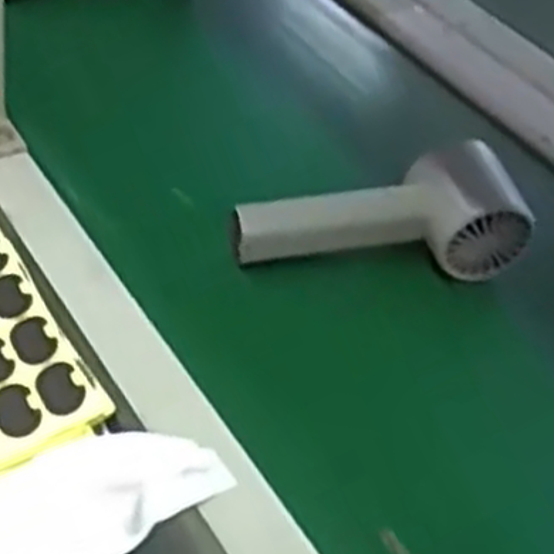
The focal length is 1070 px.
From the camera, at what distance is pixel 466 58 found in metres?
0.78

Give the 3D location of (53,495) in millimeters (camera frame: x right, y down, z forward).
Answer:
(-92, 89, 440)

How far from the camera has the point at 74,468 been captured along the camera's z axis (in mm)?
448

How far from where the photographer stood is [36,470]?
449mm

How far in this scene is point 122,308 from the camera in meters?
0.55

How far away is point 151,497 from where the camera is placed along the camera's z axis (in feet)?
1.47

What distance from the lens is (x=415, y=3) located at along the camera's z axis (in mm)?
819

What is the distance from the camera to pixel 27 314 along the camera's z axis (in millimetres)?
510

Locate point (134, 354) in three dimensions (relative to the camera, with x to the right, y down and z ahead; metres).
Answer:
(-0.072, 0.039, 0.535)

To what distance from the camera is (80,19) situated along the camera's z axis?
2.501 feet

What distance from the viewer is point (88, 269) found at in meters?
0.56

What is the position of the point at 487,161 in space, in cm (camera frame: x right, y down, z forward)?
(11.1, -6.2, 57.2)

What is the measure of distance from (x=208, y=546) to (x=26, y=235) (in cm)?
20.8
